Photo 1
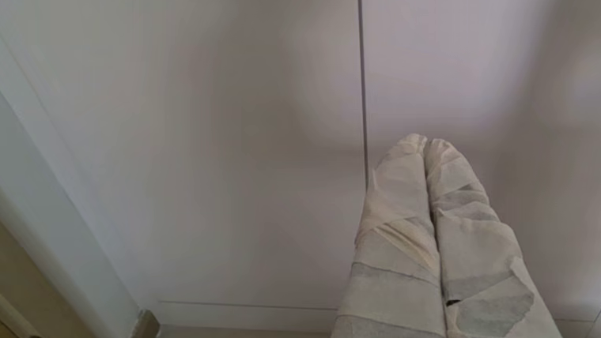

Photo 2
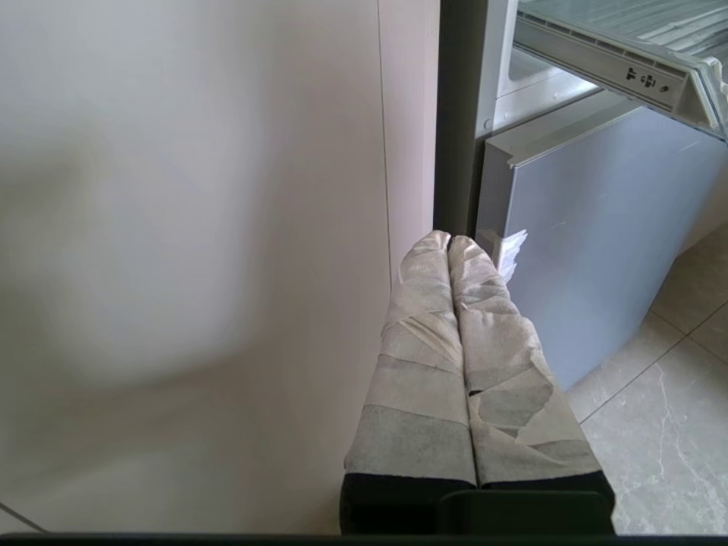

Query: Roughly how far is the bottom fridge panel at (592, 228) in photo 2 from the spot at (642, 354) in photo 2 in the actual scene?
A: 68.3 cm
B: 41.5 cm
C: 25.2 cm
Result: A
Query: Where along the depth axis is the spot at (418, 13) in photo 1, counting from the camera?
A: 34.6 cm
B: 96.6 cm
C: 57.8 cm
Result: C
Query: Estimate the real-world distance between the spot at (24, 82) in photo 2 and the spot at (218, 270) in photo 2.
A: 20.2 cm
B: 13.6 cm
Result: A
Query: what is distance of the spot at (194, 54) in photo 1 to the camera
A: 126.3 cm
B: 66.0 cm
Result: B
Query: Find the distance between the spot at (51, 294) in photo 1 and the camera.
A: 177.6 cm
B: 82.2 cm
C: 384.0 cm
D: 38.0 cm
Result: B
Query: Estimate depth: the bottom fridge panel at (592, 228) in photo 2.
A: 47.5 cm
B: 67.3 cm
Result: B
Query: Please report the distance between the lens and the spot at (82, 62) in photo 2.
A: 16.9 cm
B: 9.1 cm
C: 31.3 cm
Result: C
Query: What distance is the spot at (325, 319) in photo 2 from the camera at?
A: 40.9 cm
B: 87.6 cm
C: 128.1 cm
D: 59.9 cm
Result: D
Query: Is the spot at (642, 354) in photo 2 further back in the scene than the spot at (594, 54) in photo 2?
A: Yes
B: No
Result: A
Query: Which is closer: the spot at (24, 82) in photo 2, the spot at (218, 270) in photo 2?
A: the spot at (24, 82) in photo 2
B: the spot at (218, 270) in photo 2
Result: A
